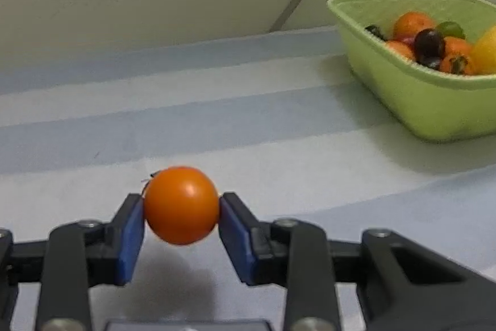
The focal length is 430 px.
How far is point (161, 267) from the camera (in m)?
0.18
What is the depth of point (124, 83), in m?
0.35
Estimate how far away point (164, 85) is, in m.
0.34
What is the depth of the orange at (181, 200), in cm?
14.9
